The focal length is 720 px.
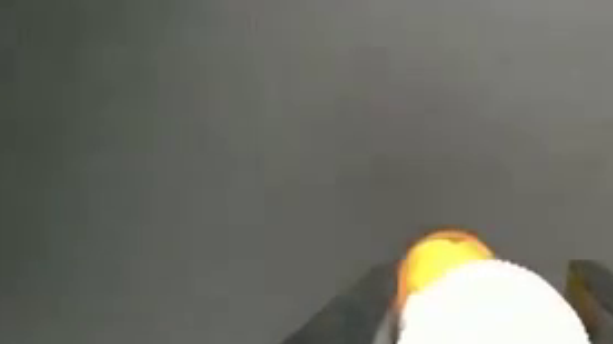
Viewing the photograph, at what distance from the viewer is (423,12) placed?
17.1cm

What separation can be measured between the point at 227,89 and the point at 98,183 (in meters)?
0.039

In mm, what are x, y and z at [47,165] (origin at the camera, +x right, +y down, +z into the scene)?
(-62, -2, 184)

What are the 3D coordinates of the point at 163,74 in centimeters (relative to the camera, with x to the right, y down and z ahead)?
(-3.4, -2.4, 18.0)

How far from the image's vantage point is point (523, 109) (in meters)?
0.168

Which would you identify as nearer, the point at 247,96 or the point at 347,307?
the point at 347,307

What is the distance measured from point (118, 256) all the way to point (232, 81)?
0.051 meters

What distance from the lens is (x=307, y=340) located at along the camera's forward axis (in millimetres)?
78

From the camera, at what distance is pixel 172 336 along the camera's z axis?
182 mm

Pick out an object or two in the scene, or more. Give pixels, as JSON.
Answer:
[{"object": "orange bottle", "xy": [447, 256]}]

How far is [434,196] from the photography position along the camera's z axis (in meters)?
0.172

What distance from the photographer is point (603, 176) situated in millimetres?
166

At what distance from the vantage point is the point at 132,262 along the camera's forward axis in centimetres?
18.2

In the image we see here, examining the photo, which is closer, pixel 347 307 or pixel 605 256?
pixel 347 307

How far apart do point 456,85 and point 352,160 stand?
0.031m

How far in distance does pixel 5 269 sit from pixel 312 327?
0.128m

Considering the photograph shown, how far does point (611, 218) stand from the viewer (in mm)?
166
